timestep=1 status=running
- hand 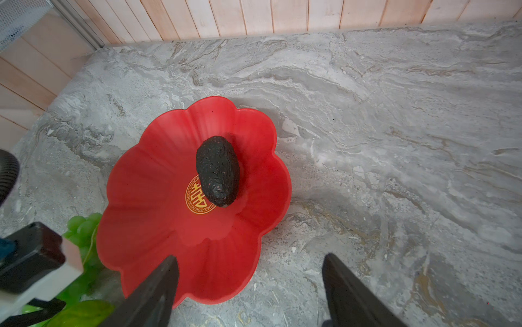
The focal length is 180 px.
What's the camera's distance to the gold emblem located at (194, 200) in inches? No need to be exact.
11 in
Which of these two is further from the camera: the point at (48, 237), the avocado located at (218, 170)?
the avocado located at (218, 170)
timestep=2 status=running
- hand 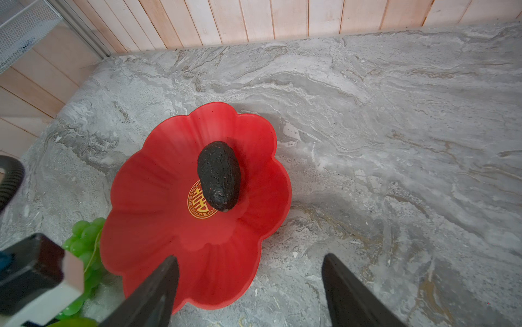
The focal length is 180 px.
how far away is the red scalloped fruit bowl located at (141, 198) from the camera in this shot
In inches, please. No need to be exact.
11 in
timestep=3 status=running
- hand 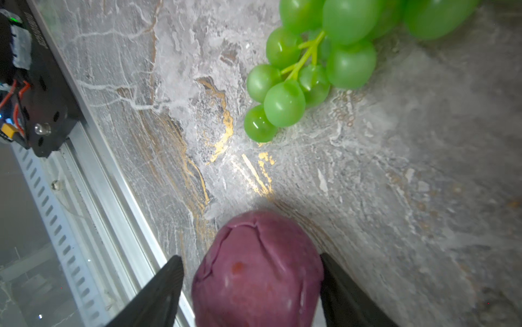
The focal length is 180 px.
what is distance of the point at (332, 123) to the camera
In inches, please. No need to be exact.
4 in
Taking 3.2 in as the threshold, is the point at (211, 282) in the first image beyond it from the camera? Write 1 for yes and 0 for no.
1
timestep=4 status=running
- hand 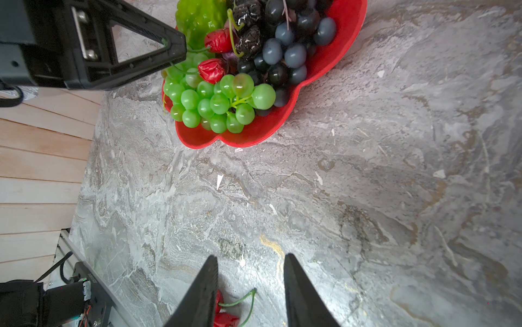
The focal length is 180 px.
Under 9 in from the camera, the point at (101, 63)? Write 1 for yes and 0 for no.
1
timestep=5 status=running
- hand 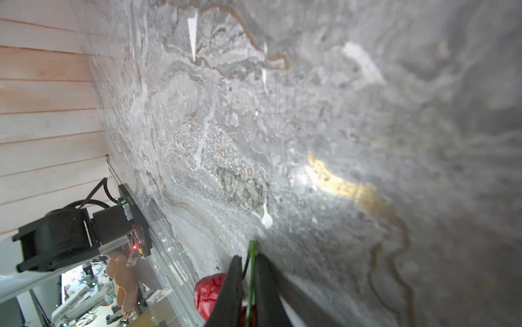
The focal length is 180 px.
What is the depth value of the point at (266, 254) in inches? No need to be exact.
4 in
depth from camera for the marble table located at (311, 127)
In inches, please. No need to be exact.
2 in
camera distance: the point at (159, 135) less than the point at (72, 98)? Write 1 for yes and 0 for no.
1
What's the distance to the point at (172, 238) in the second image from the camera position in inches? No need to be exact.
10 in
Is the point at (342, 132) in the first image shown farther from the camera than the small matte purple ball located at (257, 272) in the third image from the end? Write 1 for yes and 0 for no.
1
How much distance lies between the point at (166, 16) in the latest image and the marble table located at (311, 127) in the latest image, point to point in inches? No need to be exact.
4 in
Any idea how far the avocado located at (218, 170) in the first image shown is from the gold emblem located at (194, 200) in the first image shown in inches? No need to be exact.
3 in
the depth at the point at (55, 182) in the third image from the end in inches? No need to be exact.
7 in
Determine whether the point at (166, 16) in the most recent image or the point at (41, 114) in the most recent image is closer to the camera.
the point at (166, 16) in the most recent image
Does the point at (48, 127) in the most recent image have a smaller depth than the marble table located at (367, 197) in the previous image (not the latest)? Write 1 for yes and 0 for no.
0
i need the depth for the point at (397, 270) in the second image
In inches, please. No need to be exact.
7 in
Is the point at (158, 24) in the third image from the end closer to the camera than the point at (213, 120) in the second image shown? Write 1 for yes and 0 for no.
1
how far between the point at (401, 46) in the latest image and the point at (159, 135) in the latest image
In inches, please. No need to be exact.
7 in
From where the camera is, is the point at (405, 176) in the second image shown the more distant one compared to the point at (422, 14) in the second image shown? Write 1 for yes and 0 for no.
0
